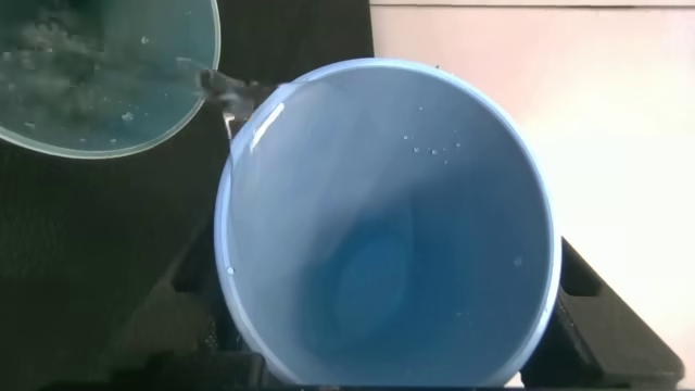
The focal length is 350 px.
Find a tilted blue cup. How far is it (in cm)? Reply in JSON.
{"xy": [387, 222], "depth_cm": 12.6}
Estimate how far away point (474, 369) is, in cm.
7.8
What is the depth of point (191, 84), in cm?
11.8
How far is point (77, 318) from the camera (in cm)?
20.1
